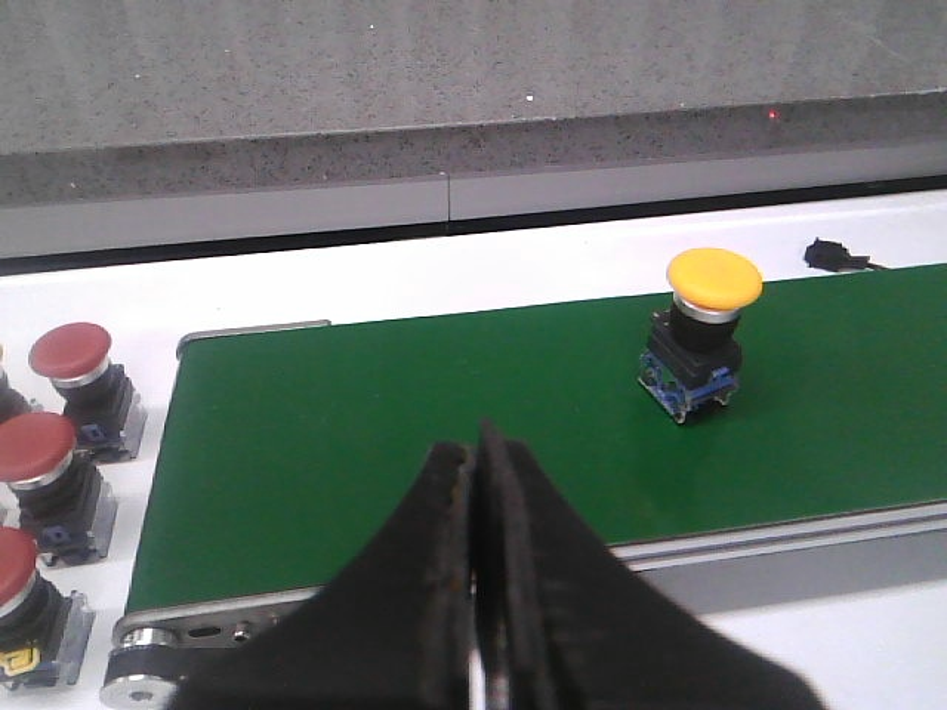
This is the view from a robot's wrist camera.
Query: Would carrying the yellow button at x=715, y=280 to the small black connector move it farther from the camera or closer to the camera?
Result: Farther.
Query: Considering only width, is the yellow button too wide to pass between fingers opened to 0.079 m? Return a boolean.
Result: False
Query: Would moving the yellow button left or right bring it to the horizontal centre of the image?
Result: Left.
